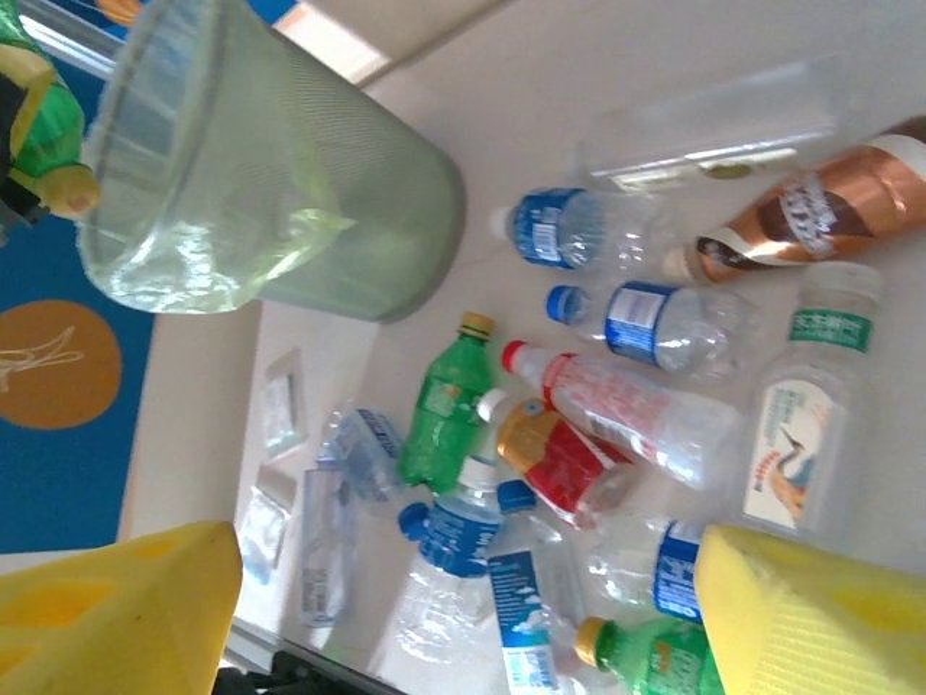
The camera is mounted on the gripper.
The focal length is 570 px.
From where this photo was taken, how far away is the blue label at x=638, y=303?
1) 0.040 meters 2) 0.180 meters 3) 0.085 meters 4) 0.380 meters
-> 4) 0.380 meters
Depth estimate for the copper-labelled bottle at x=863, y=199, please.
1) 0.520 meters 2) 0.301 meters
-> 2) 0.301 meters
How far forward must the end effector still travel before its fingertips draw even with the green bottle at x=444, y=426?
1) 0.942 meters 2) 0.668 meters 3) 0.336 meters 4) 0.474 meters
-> 3) 0.336 meters
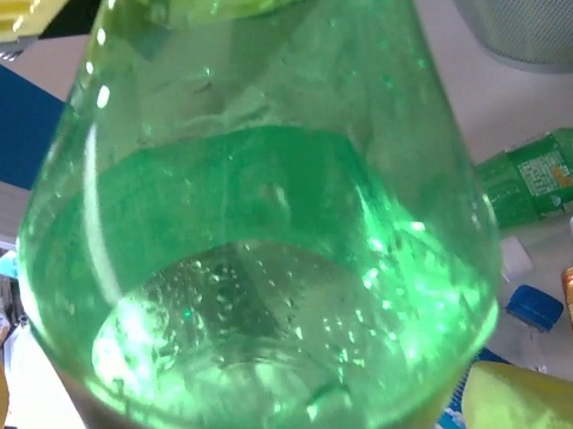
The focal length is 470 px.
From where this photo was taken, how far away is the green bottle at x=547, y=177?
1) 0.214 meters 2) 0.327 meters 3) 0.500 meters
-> 2) 0.327 meters
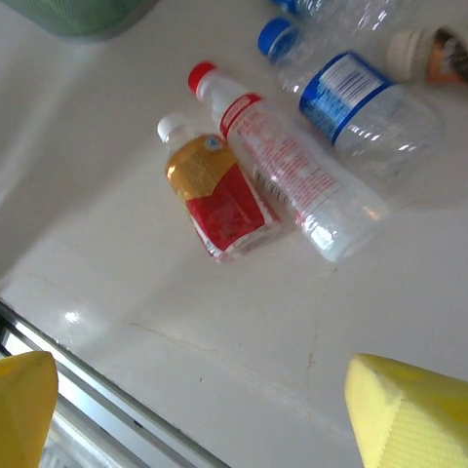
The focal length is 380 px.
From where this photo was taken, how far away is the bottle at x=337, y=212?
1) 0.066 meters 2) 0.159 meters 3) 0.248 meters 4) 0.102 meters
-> 3) 0.248 meters
